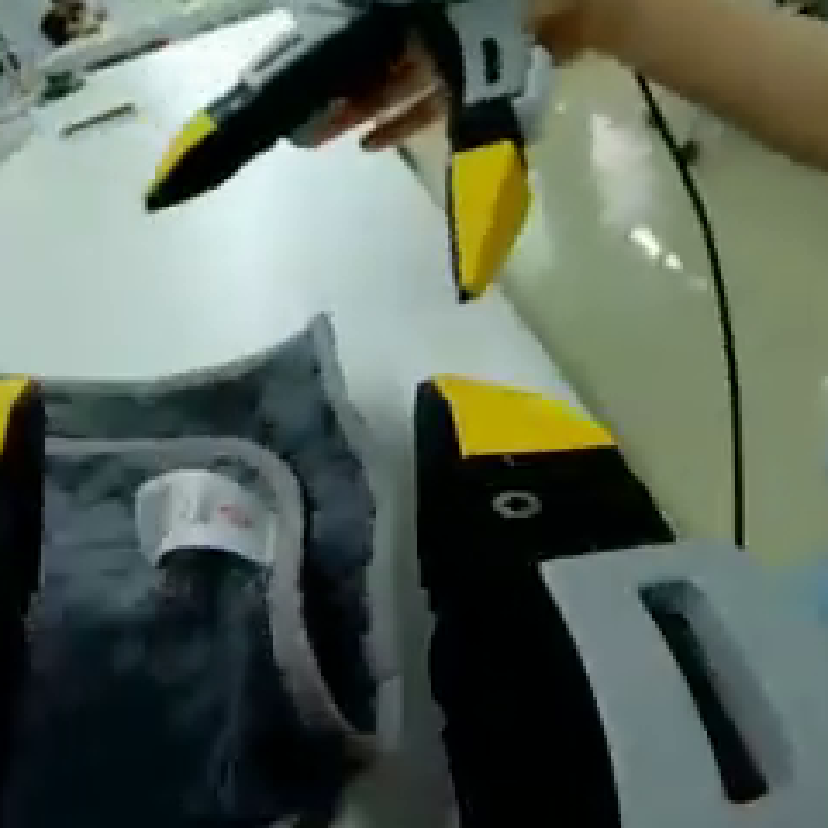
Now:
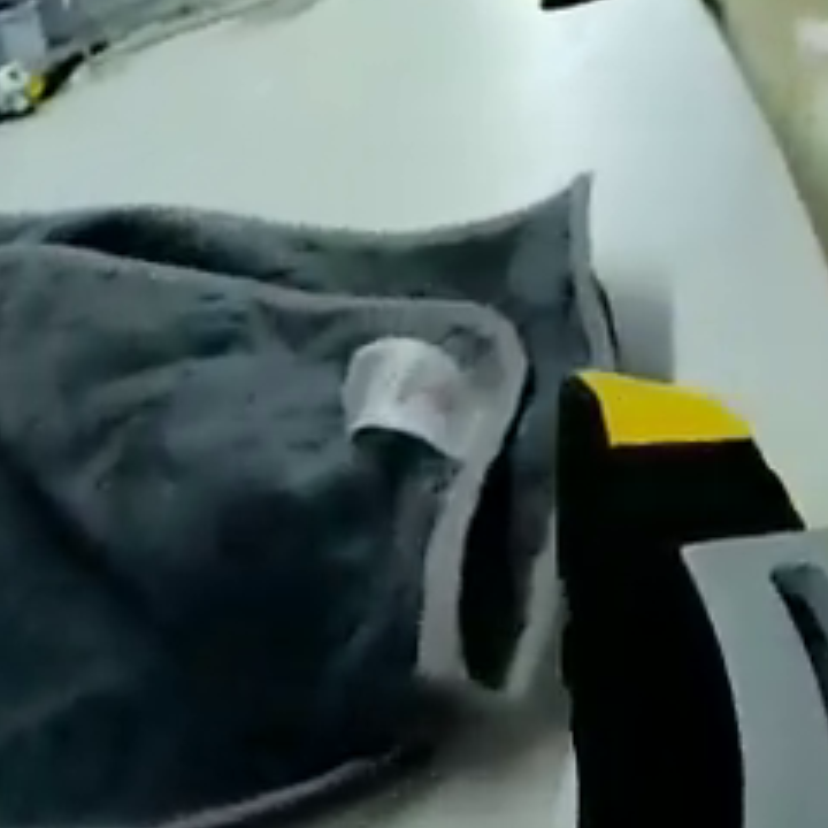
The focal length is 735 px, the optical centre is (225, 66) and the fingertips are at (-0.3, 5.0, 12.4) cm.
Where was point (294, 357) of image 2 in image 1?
[71, 498]
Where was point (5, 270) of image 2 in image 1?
out of view
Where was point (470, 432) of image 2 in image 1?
[270, 543]
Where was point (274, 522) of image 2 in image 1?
[110, 644]
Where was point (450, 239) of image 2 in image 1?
[197, 383]
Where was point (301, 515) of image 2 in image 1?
[137, 629]
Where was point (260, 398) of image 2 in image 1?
[50, 537]
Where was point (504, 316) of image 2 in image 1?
[264, 447]
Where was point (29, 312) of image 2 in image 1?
out of view
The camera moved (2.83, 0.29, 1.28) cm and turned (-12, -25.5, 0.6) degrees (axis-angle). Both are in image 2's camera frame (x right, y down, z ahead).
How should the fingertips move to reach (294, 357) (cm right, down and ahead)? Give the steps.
Same point in image 1: (71, 498)
Lens distortion: too large to triangulate
Depth by eye ≈ 22.4 cm
Right of the camera ≈ 2.3 cm
Down from the camera ≈ 9.4 cm
Offset = (right, down, depth) - fingertips = (2.3, 9.4, 22.4) - (-0.3, 5.0, 12.4) = (2.6, 4.4, 10.0) cm
Between the fingers? no
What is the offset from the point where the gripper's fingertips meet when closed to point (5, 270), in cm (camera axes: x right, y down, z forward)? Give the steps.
Same point in image 1: out of view, so can't triangulate
Depth by eye ≈ 28.7 cm
Right of the camera ≈ -9.1 cm
Down from the camera ≈ 8.5 cm
Offset = (right, down, depth) - fingertips = (-9.1, 8.5, 28.7) - (-0.3, 5.0, 12.4) = (-8.8, 3.5, 16.3) cm
Between the fingers? no
